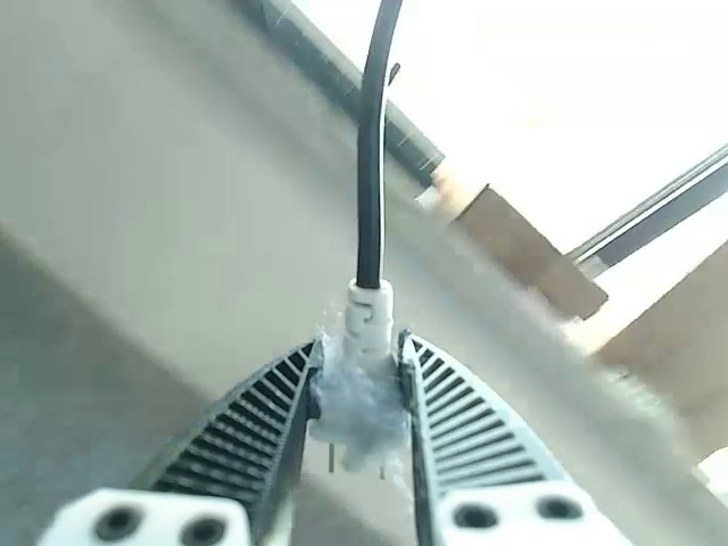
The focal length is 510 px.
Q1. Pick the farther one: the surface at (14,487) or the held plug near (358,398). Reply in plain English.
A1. Of the two, the surface at (14,487) and the held plug near (358,398), the farther is the surface at (14,487).

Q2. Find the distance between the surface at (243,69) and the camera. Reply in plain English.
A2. Relative to the camera, the surface at (243,69) sits at a depth of 38.5cm.

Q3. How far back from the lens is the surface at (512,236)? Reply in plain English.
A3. The surface at (512,236) sits 42.6cm from the camera.

